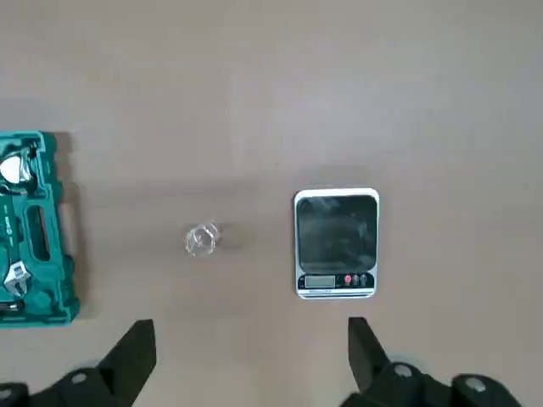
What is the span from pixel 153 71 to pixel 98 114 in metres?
0.12

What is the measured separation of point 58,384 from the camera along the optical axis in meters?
0.10

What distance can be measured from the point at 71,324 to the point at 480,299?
0.79m

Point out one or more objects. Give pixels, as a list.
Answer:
- clear cup (201, 239)

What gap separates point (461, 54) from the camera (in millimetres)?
544

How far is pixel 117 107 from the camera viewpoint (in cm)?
56.6

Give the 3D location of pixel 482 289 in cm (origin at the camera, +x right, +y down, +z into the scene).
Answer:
(39.8, 16.1, 61.8)

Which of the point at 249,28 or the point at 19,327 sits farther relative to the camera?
the point at 19,327

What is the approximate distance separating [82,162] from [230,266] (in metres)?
0.33

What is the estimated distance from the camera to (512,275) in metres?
0.61

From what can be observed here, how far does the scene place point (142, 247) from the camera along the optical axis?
2.008 feet

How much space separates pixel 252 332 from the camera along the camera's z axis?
0.64 meters

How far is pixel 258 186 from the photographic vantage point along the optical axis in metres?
0.59

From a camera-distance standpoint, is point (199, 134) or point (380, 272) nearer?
point (199, 134)

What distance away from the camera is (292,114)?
0.56m

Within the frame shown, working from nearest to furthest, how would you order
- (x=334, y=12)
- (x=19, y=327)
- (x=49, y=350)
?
(x=334, y=12), (x=19, y=327), (x=49, y=350)

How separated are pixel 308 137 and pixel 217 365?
1.573 feet

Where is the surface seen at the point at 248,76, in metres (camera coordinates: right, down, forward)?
(-0.041, -0.217, 0.555)
